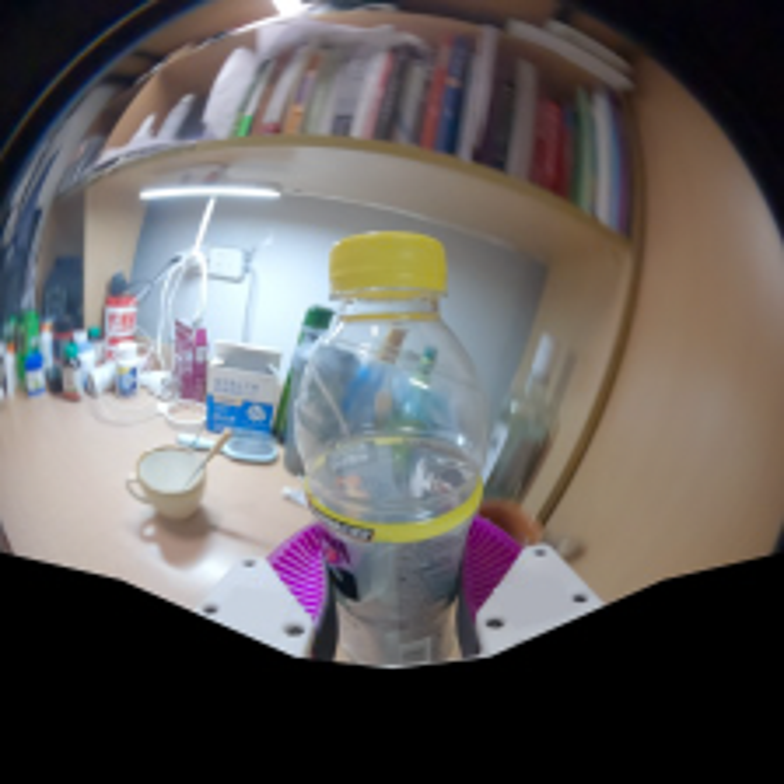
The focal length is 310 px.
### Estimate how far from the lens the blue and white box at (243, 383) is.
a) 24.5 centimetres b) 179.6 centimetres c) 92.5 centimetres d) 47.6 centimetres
d) 47.6 centimetres

